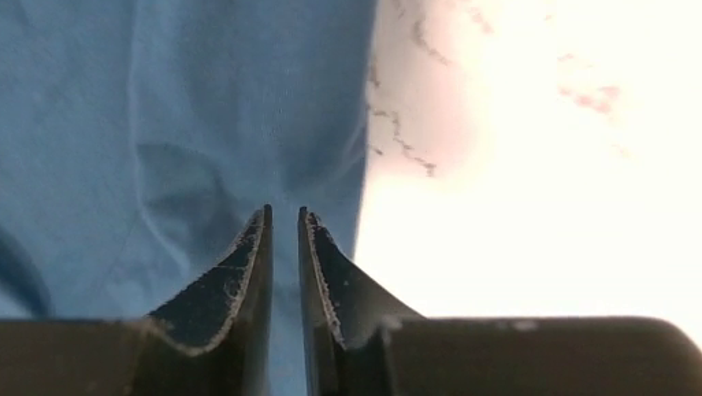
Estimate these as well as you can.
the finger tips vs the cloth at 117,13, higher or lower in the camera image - lower
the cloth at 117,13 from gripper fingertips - 79 millimeters
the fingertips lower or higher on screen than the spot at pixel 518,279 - higher
